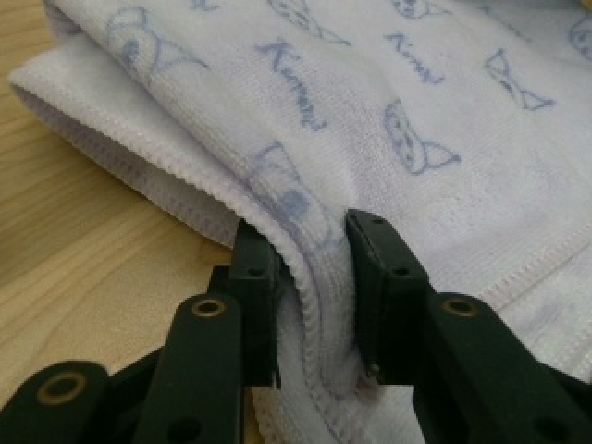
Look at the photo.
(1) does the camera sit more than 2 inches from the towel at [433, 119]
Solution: yep
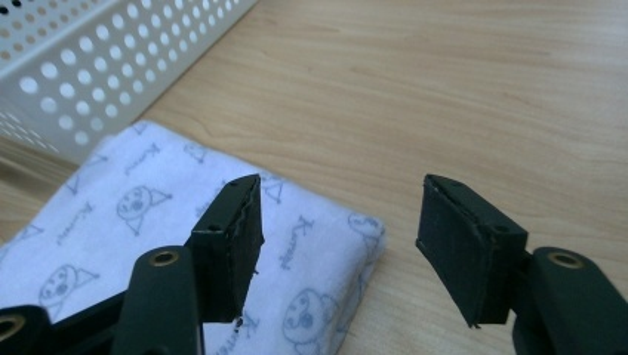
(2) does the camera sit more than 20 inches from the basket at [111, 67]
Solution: nope
